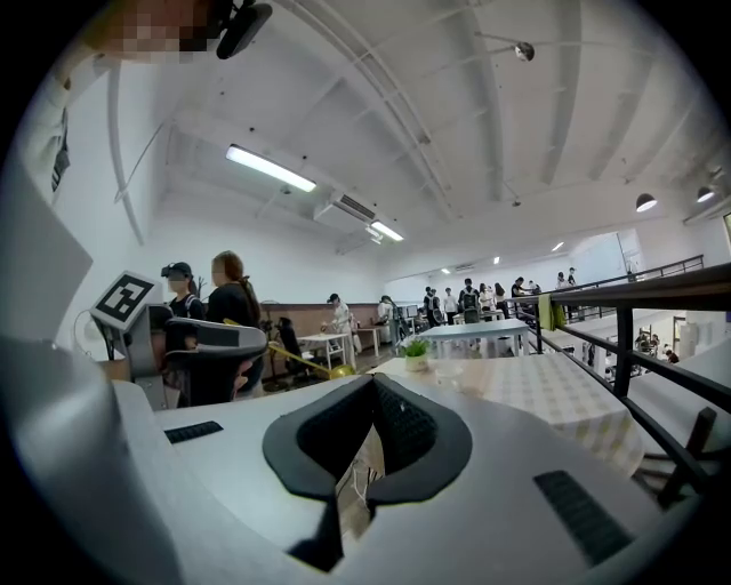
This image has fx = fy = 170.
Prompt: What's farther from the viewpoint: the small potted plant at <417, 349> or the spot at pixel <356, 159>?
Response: The spot at pixel <356, 159> is more distant.

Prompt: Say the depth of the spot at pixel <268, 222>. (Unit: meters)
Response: 2.642 meters or so.

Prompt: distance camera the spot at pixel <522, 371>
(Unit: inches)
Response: Approximately 20.4 inches.

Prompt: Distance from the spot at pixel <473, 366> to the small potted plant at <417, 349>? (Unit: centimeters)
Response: Close to 28.3 centimeters.

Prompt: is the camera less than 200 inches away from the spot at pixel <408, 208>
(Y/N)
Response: Y

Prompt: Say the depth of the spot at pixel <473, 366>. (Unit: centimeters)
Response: 70.6 centimeters from the camera.

